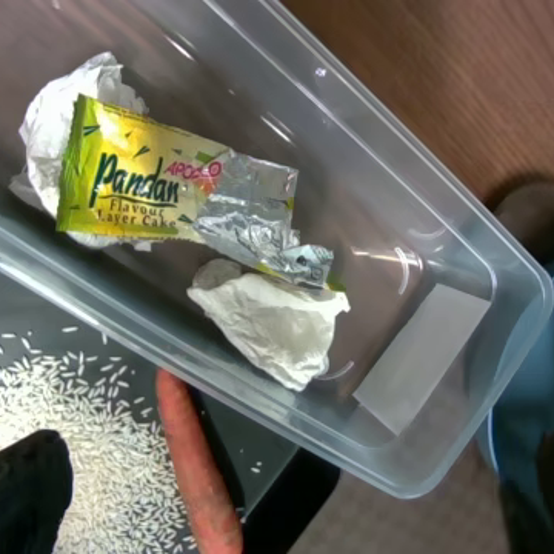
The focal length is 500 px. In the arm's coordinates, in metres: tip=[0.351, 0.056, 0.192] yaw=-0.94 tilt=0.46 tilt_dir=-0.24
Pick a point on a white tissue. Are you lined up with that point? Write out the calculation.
White tissue: at (274, 316)
Spot straight below the gripper: (172, 283)
Error right in the picture ≈ 0.048 m
Error up in the picture ≈ -0.014 m
Picture right, in the arm's axes = (cos(yaw), sin(yaw)) = (cos(-0.94), sin(-0.94)) = (0.590, -0.808)
Picture up, in the arm's axes = (-sin(yaw), cos(yaw)) = (0.808, 0.590)
Move = error right * picture right + error up * picture up = 0.048 * (0.590, -0.808) + (-0.014) * (0.808, 0.590) = (0.017, -0.047) m
Target = tip + move = (0.351, 0.056) + (0.017, -0.047) = (0.368, 0.009) m
Distance to move = sqrt(0.017^2 + (-0.047)^2) = 0.050 m
Lined up (within 0.02 m)? 0.050 >= 0.02, so no
